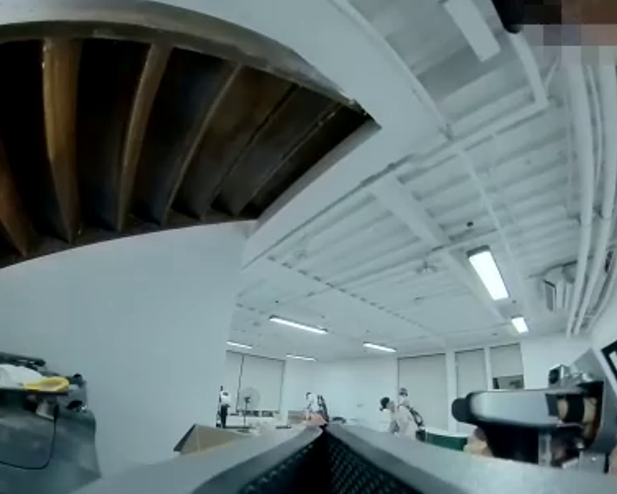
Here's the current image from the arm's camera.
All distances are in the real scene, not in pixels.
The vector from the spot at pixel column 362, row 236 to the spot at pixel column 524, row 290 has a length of 2.28 m.
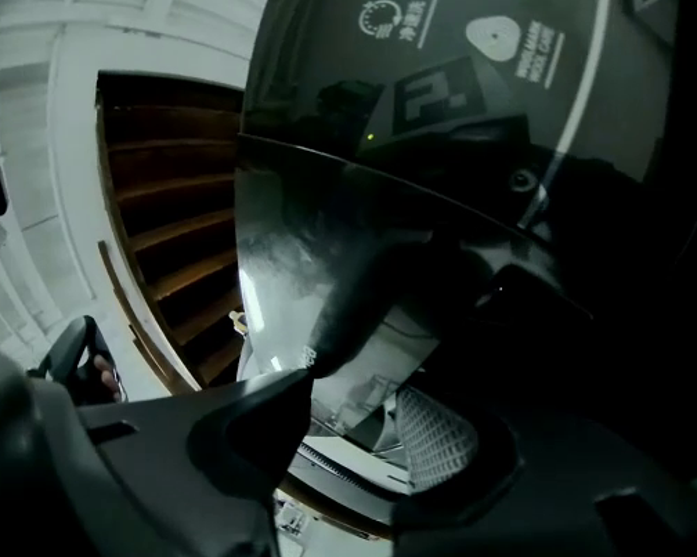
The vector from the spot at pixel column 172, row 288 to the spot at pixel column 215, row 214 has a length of 0.58 m.
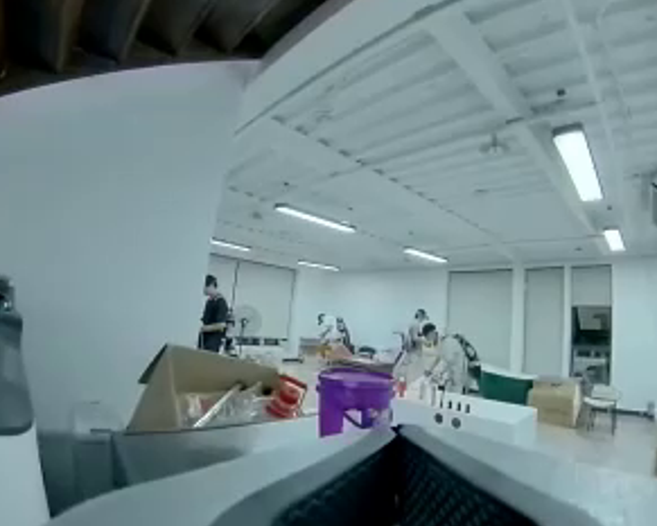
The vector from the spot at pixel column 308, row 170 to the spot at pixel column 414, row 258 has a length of 2.43 m.
